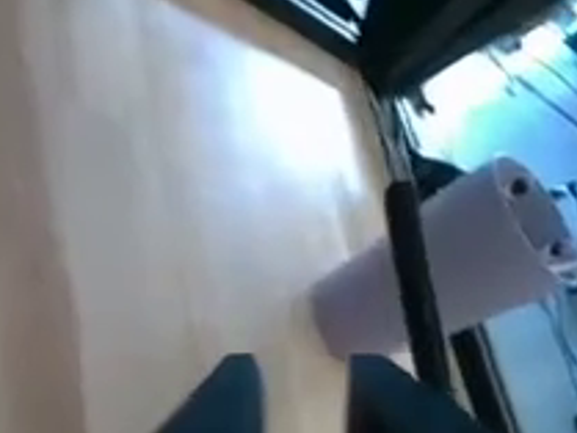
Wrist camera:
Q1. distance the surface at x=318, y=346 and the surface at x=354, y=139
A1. A string stretched from the surface at x=318, y=346 to the surface at x=354, y=139 would measure 21.7 cm.

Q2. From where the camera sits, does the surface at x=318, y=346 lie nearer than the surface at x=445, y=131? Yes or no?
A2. Yes

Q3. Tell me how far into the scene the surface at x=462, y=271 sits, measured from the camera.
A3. The camera is separated from the surface at x=462, y=271 by 45.4 cm.

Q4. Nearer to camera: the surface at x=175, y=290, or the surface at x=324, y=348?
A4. For the surface at x=175, y=290 versus the surface at x=324, y=348, closer to the camera is the surface at x=175, y=290.

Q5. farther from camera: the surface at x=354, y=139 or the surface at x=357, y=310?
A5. Between the surface at x=354, y=139 and the surface at x=357, y=310, the more distant from the lens is the surface at x=354, y=139.

